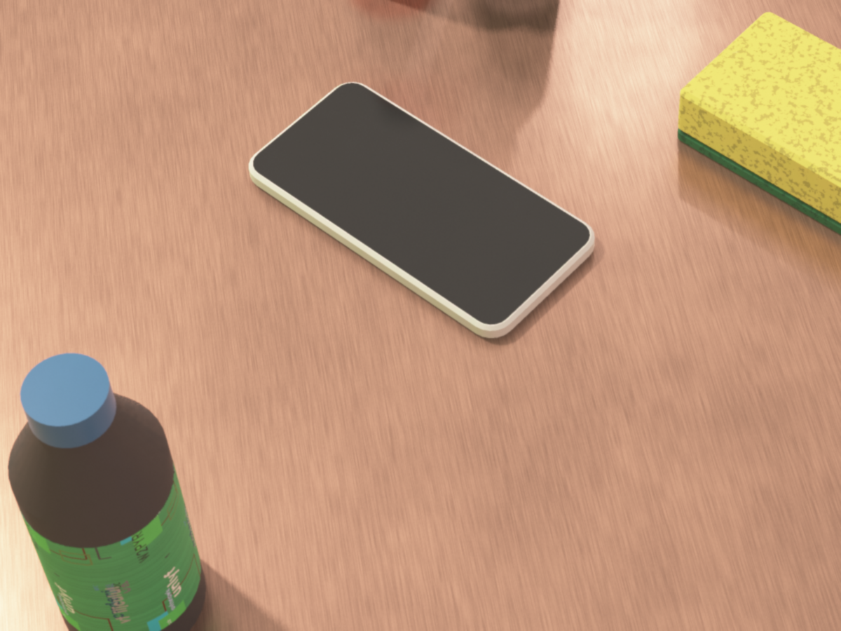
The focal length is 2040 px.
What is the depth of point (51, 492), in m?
0.695
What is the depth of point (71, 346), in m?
0.867
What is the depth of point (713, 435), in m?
0.821
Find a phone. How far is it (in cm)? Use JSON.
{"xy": [423, 208], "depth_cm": 89.2}
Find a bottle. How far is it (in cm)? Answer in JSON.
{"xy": [104, 503], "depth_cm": 69.6}
